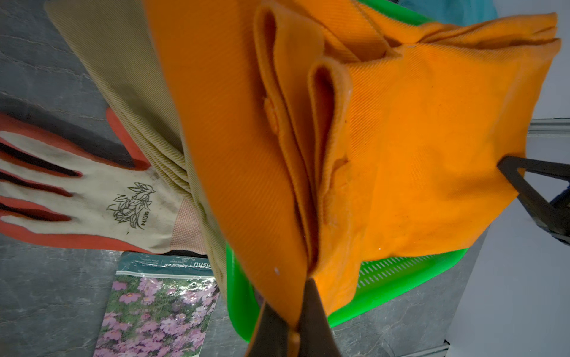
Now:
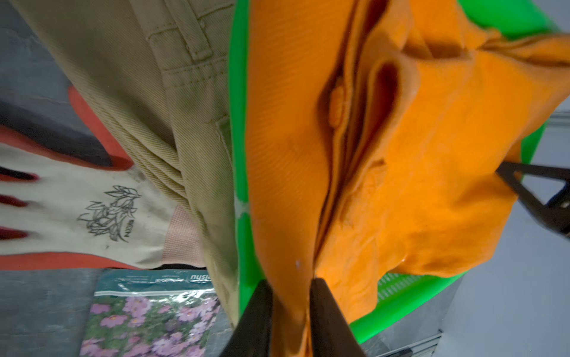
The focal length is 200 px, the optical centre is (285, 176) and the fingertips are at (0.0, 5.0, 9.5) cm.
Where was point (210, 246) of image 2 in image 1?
[210, 235]
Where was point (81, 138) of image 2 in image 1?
[113, 146]
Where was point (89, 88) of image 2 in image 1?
[121, 108]
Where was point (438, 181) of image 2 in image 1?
[415, 173]
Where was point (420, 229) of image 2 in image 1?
[408, 219]
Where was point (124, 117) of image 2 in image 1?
[145, 129]
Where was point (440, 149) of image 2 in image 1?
[407, 142]
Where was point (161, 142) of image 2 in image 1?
[172, 147]
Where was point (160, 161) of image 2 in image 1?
[170, 163]
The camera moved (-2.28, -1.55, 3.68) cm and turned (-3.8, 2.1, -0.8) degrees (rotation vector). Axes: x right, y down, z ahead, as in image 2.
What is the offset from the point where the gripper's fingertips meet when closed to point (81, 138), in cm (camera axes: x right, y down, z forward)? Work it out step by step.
In image 1: (113, 146)
Lens distortion: small
Without the rotation = (113, 146) rotated by (3.8, -2.1, 0.8) degrees = (98, 128)
Disparity in x = 98 - 81 = 17 px
Pixels from centre = 98 - 285 = -187 px
Depth = (focal length * move right - pixels from centre * move ahead) / disparity = (200 * (-2.28) - (-187) * 3.68) / 17 = (-456 - (-688.16)) / 17 = 232.16 / 17 = 13.7 cm
Right of the camera: about -14.1 cm
Down from the camera: about -2.4 cm
From the fingertips = (right, down, depth) - fingertips = (-14.1, -2.4, 13.7) - (0.0, 5.0, 9.5) = (-14.1, -7.4, 4.2) cm
Would closing now pinch that exact spot? no
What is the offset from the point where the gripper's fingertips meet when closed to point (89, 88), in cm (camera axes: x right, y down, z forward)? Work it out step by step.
In image 1: (121, 108)
Lens distortion: small, but non-square pixels can throw off triangulation
Depth: about 11.9 cm
Right of the camera: about -11.8 cm
Down from the camera: about -4.9 cm
From the fingertips = (right, down, depth) - fingertips = (-11.8, -4.9, 11.9) - (0.0, 5.0, 9.5) = (-11.8, -9.9, 2.4) cm
Would closing now pinch that exact spot? no
